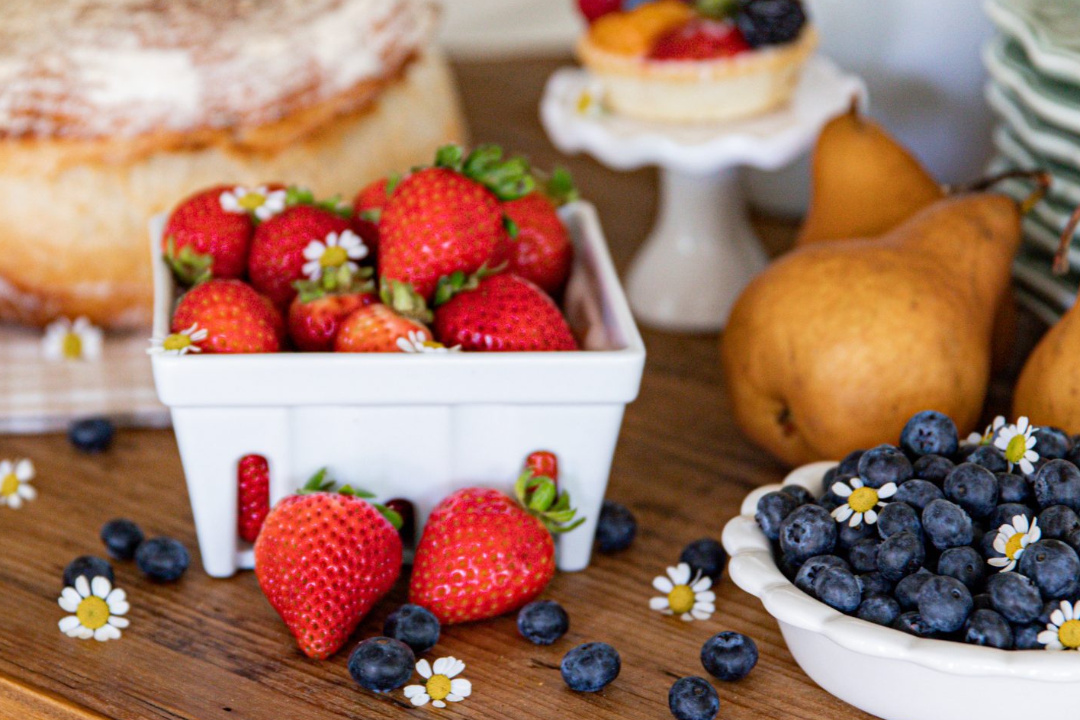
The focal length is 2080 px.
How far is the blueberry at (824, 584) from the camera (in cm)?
60.4
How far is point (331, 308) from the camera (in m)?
0.687
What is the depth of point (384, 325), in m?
0.676
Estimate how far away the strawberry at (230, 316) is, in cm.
67.9
